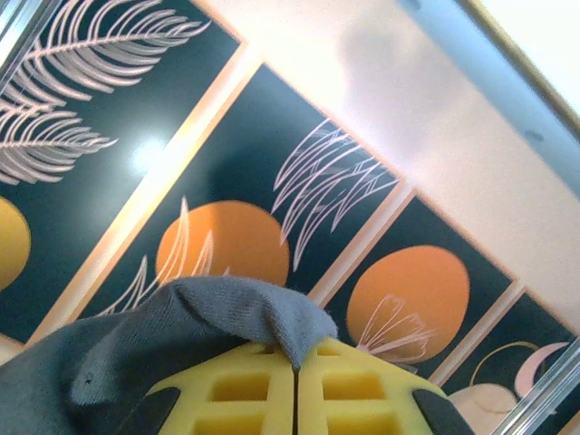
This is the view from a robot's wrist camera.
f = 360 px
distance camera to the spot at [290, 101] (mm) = 572
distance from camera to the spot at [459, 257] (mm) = 702
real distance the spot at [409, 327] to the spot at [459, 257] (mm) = 172
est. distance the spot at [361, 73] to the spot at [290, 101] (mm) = 125
